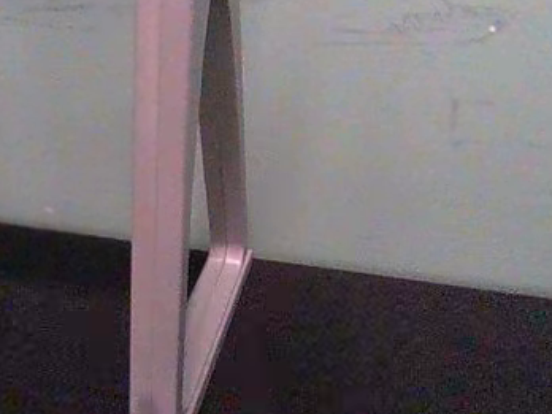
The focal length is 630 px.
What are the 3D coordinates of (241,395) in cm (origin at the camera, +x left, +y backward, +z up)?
(1.7, -30.9, -9.5)

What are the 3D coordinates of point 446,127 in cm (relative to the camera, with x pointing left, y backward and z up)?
(-9.3, -36.6, 4.3)

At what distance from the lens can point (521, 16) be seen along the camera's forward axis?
33.7 cm

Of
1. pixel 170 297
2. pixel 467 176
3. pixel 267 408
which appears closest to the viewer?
pixel 170 297

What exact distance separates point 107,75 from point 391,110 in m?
0.170

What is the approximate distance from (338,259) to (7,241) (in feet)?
0.746

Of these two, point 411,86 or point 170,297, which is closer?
point 170,297

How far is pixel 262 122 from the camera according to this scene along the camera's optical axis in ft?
1.240

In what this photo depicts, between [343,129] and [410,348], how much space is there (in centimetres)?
12.9

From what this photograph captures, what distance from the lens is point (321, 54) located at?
0.356 m

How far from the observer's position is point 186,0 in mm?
213

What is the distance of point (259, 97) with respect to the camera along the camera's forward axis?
0.371m

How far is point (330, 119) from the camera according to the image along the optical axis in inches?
14.65

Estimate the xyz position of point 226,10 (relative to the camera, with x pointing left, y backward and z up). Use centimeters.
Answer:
(2.1, -26.6, 8.1)

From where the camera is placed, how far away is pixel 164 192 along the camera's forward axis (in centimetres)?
23.3

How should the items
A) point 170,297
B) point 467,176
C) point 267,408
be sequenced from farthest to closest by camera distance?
point 467,176 > point 267,408 > point 170,297

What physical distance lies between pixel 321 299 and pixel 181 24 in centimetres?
21.2

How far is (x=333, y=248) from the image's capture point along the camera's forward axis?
0.409 meters

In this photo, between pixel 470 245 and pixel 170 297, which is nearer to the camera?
pixel 170 297

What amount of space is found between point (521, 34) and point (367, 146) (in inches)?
3.69

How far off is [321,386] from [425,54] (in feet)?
0.598

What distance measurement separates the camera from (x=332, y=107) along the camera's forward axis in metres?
0.369
